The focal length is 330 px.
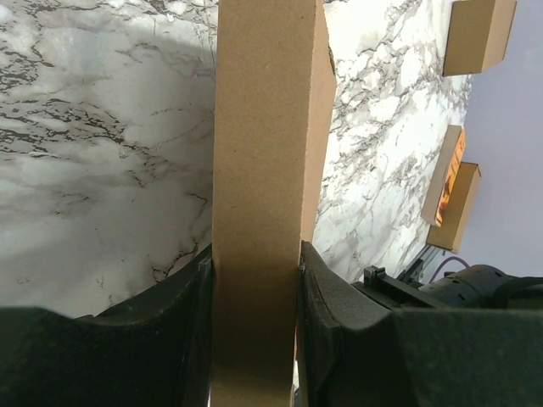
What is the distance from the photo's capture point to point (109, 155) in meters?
0.144

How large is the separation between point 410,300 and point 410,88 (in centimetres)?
26.9

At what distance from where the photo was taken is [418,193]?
551mm

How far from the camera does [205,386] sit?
10.7cm

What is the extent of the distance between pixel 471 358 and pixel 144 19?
16.3 centimetres

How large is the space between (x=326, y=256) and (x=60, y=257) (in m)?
0.245

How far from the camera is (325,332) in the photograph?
0.066 meters

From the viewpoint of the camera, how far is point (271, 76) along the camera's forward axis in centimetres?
10.2

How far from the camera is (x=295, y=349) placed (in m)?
0.138

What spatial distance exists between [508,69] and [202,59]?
28.94 inches

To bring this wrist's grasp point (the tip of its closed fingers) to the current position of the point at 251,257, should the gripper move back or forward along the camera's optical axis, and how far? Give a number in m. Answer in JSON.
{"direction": "back", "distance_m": 0.037}

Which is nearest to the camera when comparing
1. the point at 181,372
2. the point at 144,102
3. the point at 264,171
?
the point at 181,372

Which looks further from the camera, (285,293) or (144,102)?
(144,102)

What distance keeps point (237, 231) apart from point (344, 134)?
21.8 cm

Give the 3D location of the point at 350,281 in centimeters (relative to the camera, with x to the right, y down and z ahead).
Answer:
(9.3, 9.1, 40.8)

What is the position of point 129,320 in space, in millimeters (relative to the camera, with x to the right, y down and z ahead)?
(-28, 22, 64)

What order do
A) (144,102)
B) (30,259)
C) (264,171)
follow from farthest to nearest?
1. (144,102)
2. (30,259)
3. (264,171)

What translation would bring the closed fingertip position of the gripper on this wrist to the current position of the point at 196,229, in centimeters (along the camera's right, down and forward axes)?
(-3.8, -0.6, 4.4)

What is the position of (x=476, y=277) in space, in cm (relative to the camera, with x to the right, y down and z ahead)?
(17.9, 6.2, 29.2)

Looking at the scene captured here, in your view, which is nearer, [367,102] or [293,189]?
[293,189]

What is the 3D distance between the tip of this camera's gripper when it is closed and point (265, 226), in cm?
4.1

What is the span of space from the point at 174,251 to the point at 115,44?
104mm

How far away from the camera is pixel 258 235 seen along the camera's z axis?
111mm

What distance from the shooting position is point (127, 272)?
6.49 inches

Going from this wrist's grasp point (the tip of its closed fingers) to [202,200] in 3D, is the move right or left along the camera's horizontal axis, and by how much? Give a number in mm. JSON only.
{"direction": "left", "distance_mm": 34}

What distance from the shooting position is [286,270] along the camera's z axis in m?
0.113

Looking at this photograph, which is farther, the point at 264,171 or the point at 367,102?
the point at 367,102
